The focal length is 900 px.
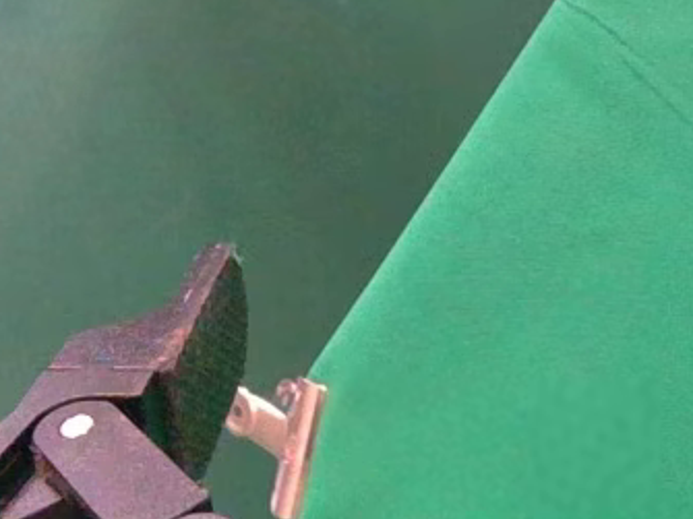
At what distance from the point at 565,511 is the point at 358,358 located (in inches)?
5.21

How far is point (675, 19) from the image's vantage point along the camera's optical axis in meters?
0.301

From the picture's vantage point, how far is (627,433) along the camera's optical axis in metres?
0.328

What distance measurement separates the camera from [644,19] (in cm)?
31.1

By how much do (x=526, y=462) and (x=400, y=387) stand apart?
0.078 meters

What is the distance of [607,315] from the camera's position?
0.331 m

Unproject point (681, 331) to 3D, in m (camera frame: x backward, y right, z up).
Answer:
(-0.307, 0.119, -0.026)

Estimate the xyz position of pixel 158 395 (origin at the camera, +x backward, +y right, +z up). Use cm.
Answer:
(-12.4, -2.4, -1.8)

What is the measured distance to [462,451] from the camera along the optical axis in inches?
15.50

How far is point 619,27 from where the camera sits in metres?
0.318

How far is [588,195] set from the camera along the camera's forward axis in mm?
334

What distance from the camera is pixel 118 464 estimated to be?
0.104 meters

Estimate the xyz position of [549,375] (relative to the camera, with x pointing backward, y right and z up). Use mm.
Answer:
(-354, 82, -46)

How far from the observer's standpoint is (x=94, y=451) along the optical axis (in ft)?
0.350

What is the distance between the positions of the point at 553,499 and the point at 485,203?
0.124 metres

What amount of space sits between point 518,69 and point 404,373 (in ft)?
0.491

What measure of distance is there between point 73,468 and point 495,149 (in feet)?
0.944
